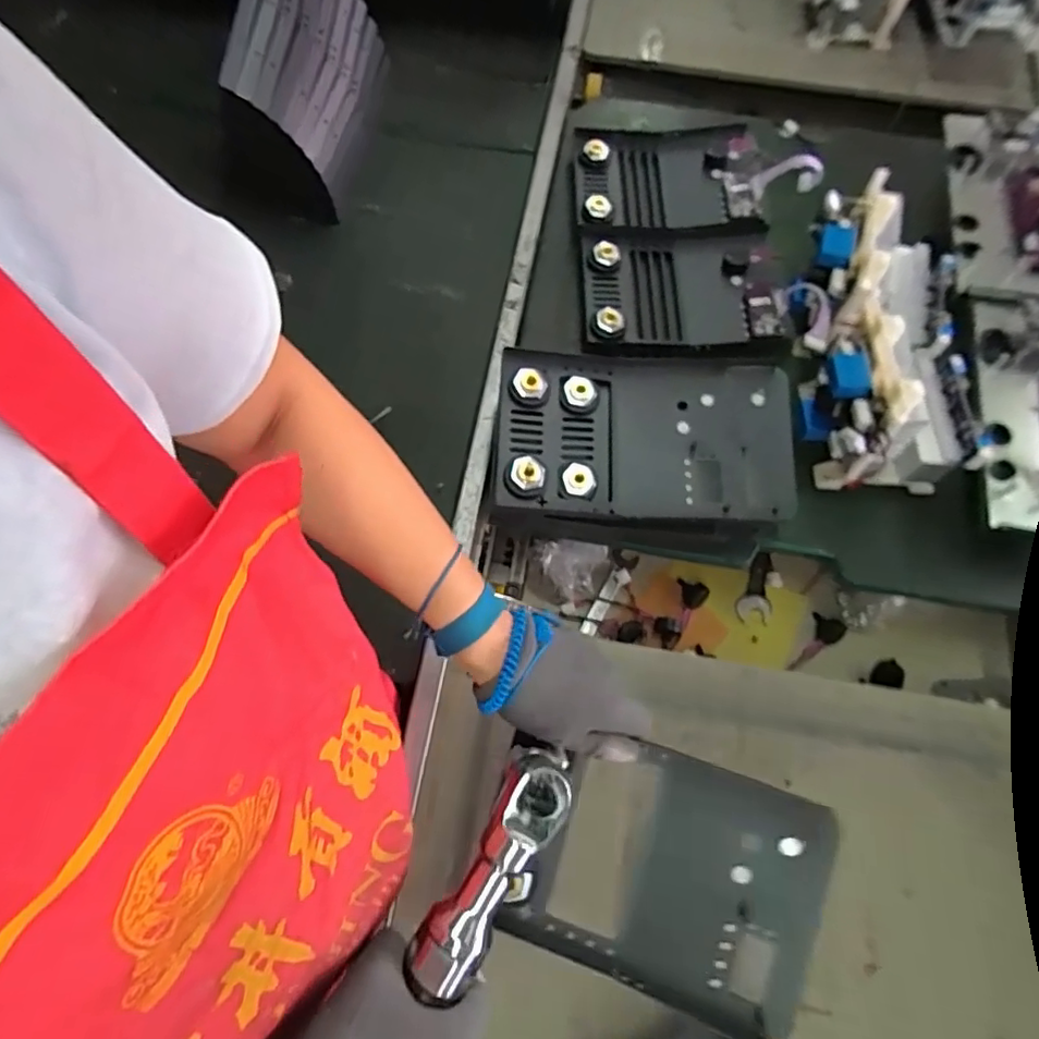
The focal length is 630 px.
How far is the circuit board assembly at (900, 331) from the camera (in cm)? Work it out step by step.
Edges: (871, 174), (929, 495)
Real size ≈ 31.0 cm
Size in pixels = sqrt((929 - 871)^2 + (495 - 174)^2) = 326 px
Depth = focal length * real size / size in pixels = 630 * 31.0 / 326 = 59.9 cm
